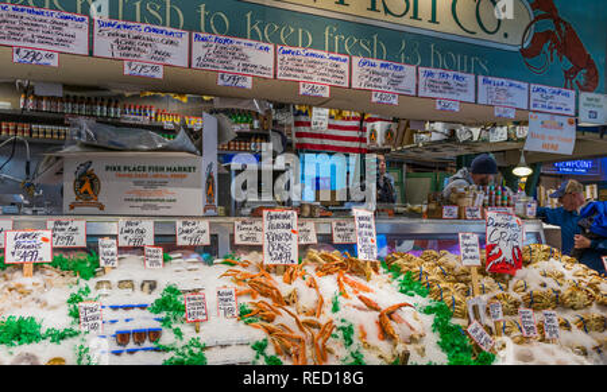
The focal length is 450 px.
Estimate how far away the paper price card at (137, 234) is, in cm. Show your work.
Edges: (117, 233), (154, 233)
True size ≈ 15.6 cm
Apparent size = 154 - 117 = 37 px
Distance from the camera = focal length × true size / apparent size = 450 × 15.6 / 37 = 189.7 cm
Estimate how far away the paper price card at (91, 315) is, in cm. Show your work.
Edges: (90, 301), (90, 332)
True size ≈ 10.6 cm
Apparent size = 332 - 301 = 31 px
Distance from the camera = focal length × true size / apparent size = 450 × 10.6 / 31 = 153.9 cm
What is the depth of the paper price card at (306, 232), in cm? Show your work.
Edges: (307, 220), (307, 244)
True size ≈ 11.8 cm
Apparent size = 244 - 220 = 24 px
Distance from the camera = focal length × true size / apparent size = 450 × 11.8 / 24 = 221.2 cm
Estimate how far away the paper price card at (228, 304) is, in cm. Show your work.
Edges: (227, 288), (227, 318)
True size ≈ 11.2 cm
Apparent size = 318 - 288 = 30 px
Distance from the camera = focal length × true size / apparent size = 450 × 11.2 / 30 = 168.0 cm
